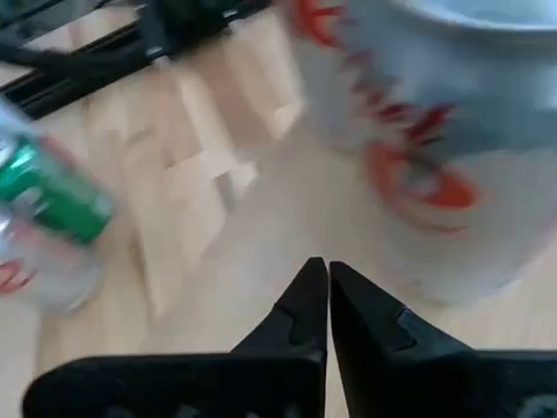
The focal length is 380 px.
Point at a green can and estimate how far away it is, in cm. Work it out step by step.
Pixel: (9, 173)
Opposite edges: (20, 211), (45, 152)
Span in pixels = √((45 − 20)² + (211 − 152)²) = 64 px
Physical span ≈ 5.2 cm
Distance from the camera = focal length × physical span / span in pixels = 380 × 5.2 / 64 = 30.9 cm
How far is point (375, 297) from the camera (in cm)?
7.8
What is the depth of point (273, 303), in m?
0.17
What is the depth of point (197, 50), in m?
0.49
